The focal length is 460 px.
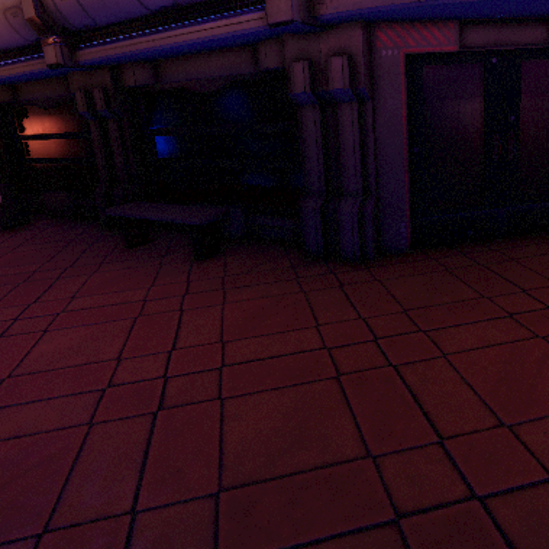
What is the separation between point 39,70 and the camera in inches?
342

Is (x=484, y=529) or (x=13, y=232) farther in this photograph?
(x=13, y=232)

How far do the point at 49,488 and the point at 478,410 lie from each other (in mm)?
2645

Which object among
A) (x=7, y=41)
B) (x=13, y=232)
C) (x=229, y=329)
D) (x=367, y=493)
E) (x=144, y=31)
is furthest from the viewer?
(x=13, y=232)

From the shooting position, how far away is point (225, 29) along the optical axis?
18.6 feet

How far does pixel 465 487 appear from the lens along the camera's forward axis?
8.26ft

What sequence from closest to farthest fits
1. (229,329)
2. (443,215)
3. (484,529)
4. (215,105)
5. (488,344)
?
(484,529), (488,344), (229,329), (443,215), (215,105)

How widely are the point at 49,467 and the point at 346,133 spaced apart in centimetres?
440

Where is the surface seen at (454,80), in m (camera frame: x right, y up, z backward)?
(2.35, 2.53, -5.52)

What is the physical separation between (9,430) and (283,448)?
197cm

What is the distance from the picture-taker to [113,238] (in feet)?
28.4

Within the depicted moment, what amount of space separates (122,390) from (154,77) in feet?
19.4

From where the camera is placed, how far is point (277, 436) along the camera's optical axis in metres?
3.14

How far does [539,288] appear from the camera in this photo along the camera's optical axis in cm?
459

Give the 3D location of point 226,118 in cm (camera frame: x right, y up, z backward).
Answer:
(-74, 256, -744)

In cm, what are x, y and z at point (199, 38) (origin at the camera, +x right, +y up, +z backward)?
(-97, 314, -601)

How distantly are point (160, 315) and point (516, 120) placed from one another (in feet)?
16.8

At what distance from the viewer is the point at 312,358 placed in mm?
3964

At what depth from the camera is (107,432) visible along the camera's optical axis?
347 cm

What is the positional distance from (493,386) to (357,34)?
407 centimetres

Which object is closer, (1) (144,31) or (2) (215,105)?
(1) (144,31)

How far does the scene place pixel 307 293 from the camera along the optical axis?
5261 mm

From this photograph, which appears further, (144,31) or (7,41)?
(7,41)
